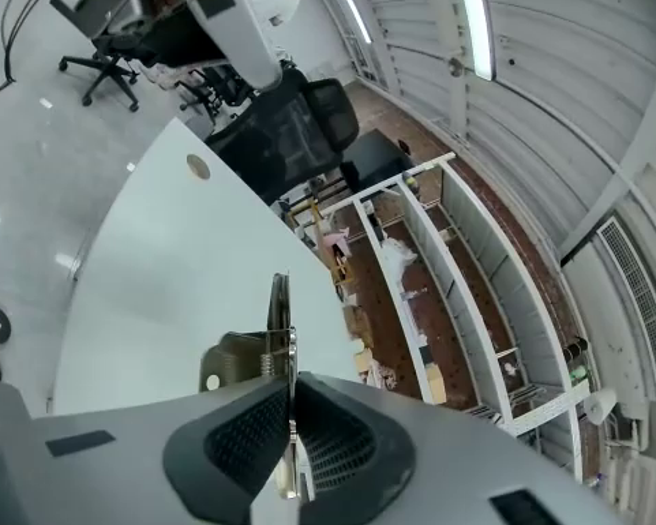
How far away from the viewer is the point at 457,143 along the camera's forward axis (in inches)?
93.68

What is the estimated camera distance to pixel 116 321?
13.3cm

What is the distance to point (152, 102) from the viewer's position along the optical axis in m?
1.126

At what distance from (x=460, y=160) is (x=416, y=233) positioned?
4.609 feet

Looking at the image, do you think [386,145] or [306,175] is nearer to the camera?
[306,175]

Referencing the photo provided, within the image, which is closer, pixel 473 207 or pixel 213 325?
pixel 213 325

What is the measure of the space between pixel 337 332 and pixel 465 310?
109.4cm

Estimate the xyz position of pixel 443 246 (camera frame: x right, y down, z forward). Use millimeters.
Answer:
(837, -120, 1421)

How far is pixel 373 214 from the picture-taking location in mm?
1741

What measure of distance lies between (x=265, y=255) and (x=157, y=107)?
2010mm

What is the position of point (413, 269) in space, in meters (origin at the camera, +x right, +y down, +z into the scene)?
(0.889, 0.067, 2.094)

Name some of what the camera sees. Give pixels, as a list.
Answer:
- strip (278, 318)

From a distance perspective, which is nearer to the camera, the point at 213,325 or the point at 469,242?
the point at 213,325

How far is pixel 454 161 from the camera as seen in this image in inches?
96.06

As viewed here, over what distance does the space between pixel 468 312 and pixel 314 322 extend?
48.58 inches

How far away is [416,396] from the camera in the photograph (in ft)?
5.123

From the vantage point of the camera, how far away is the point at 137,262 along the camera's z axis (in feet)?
0.573

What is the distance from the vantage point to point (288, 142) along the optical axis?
871 millimetres
